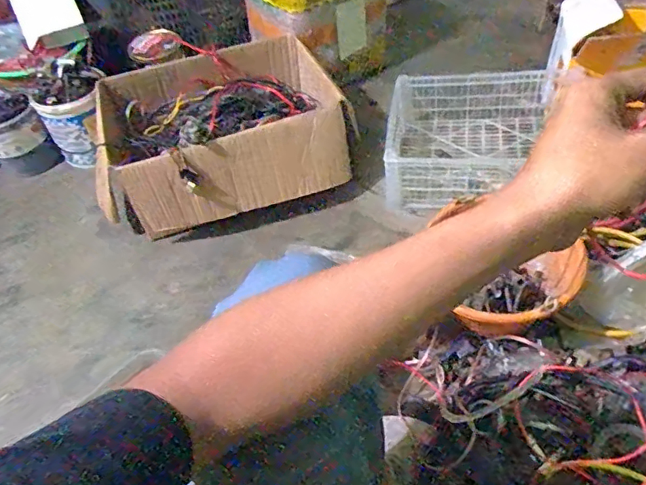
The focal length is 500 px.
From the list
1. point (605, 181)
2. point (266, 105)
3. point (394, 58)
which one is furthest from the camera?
point (394, 58)

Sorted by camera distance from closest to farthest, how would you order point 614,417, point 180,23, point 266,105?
point 614,417
point 266,105
point 180,23

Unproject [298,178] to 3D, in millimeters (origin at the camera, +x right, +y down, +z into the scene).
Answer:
(-55, -144, 1126)

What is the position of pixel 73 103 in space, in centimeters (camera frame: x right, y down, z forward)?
(-55.6, -30.8, 111.1)

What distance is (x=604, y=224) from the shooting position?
953 millimetres

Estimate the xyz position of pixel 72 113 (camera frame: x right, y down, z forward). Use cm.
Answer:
(-56.5, -29.2, 112.8)

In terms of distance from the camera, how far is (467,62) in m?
1.739

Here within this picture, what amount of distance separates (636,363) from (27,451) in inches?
32.29

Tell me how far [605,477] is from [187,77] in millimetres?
1055

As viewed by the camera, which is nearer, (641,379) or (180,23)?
(641,379)

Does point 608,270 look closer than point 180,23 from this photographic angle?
Yes

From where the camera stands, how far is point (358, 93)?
1.499 metres

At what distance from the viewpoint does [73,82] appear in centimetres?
112.9

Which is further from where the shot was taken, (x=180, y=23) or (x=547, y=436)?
(x=180, y=23)

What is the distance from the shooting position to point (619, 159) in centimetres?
27.6

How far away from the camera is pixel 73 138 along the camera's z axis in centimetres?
114.7

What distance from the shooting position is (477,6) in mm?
1655

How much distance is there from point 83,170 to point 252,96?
1.429ft

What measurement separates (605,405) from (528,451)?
0.456 ft

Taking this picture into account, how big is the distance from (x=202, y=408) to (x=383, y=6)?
1.322 metres

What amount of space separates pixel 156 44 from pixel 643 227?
1164mm

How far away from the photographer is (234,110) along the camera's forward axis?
1.053 meters

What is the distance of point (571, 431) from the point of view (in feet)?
2.454
